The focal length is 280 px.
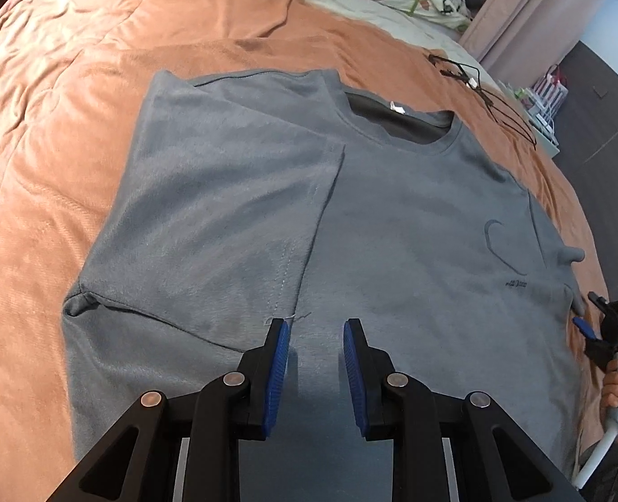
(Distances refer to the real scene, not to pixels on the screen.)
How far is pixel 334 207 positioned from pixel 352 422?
159 millimetres

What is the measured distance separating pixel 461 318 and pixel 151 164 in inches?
11.19

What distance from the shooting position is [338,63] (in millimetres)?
328

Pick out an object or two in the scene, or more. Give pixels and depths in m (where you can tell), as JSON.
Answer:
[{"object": "grey T-shirt", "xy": [402, 229], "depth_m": 0.234}, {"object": "orange bedspread", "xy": [41, 122]}]

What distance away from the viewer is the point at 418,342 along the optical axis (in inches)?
7.46

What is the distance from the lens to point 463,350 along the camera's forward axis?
0.197 m

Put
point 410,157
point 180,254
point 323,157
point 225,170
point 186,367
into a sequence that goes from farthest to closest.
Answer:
point 410,157, point 323,157, point 225,170, point 180,254, point 186,367

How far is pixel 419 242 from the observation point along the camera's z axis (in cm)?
23.4

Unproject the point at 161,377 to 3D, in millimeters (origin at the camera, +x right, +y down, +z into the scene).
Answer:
(-81, 69, 125)

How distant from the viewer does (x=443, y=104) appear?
1.207 ft

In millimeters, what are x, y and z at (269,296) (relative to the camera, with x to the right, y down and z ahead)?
(-25, 28, 170)

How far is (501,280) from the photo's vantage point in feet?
0.823

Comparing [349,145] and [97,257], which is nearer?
[97,257]

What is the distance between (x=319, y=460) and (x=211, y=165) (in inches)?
8.56

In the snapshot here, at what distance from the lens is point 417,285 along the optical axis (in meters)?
0.213

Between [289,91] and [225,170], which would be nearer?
[225,170]

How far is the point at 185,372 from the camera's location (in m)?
0.132

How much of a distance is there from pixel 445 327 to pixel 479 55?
1.484m
